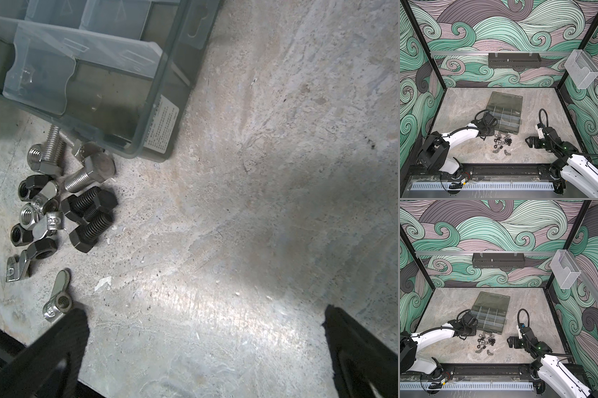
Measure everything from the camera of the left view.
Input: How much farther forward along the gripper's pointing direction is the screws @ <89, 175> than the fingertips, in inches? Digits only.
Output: 5.0
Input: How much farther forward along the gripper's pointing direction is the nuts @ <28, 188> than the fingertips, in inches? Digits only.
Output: 6.2
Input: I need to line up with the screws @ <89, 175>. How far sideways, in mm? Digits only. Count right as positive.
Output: -94
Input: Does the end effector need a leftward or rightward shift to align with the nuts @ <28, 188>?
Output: left
